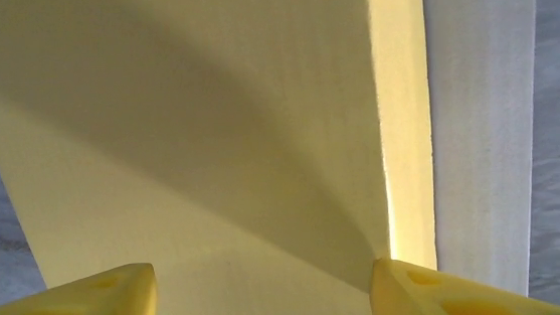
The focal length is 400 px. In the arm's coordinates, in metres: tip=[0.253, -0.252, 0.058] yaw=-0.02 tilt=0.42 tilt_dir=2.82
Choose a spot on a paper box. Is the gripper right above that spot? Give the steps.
Paper box: pixel (211, 94)
Spot straight below the gripper: (272, 265)
Gap right in the picture ≈ -0.014 m
Gap up in the picture ≈ 0.043 m
Picture right, in the arm's axes = (cos(yaw), sin(yaw)) = (cos(-0.02), sin(-0.02)) = (1.000, -0.020)
Picture up, in the arm's axes = (-sin(yaw), cos(yaw)) = (0.020, 1.000)
Move = gap right × picture right + gap up × picture up = -0.014 × (1.000, -0.020) + 0.043 × (0.020, 1.000) = (-0.013, 0.043) m
Goal = tip + move = (0.253, -0.252) + (-0.013, 0.043) = (0.240, -0.209) m
Length of the move = √((-0.013)² + 0.043²) = 0.045 m
Lined up (within 0.02 m)? 0.045 ≥ 0.02, so no
